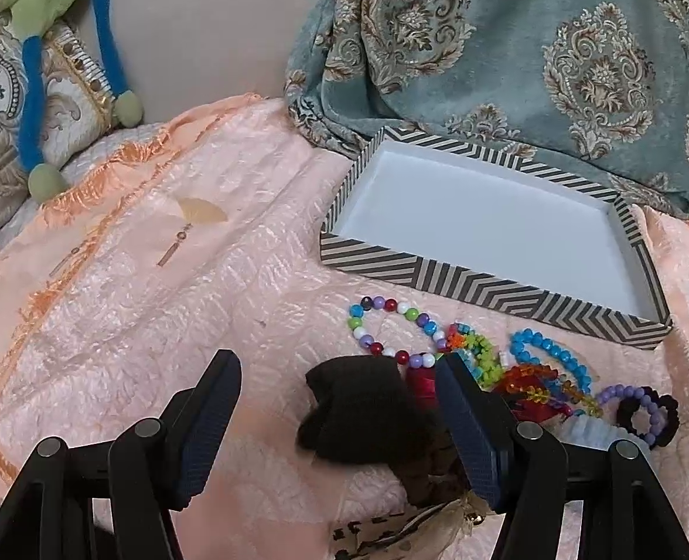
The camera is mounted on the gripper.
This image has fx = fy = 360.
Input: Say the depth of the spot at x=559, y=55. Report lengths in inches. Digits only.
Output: 14.8
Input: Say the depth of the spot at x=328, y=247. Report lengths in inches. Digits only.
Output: 11.2
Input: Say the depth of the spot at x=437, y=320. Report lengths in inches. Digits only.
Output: 10.5
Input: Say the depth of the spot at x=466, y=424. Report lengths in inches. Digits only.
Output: 3.3
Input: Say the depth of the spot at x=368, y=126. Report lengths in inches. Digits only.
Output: 18.4
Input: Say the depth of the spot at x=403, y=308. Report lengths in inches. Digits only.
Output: 10.5
